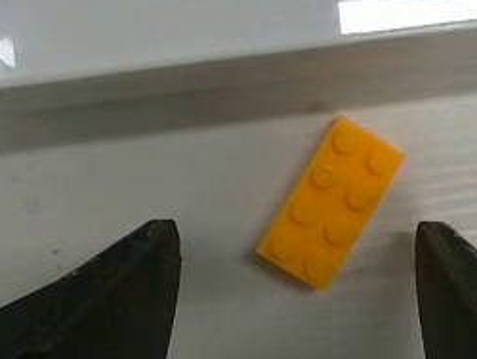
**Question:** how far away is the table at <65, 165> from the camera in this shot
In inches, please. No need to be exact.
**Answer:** ~6 inches

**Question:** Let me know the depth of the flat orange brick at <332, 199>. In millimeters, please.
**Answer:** ~147 millimeters

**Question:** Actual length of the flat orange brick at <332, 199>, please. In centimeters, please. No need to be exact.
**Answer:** ~3 centimeters

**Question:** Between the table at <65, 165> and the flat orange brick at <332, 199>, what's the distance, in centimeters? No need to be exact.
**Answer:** ~6 centimeters

